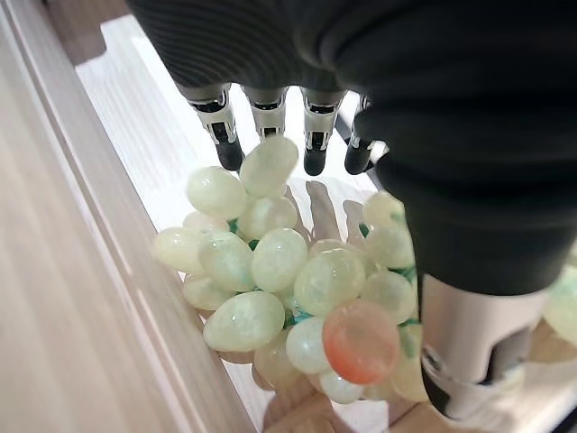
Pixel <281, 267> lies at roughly 120 mm from the camera.
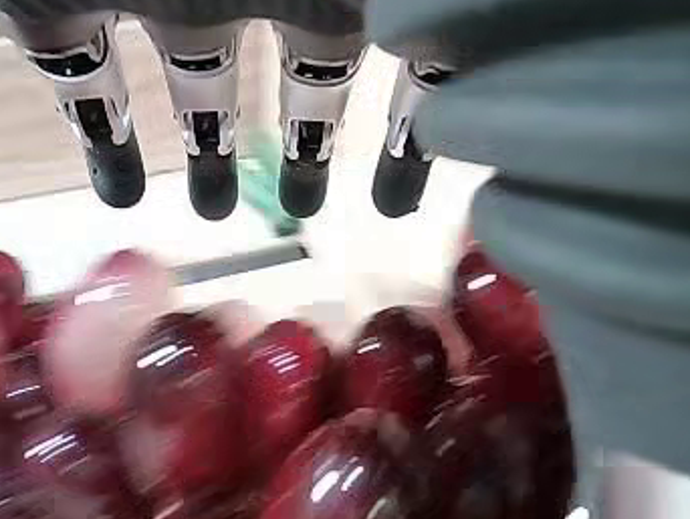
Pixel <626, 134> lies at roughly 49 mm from the camera.
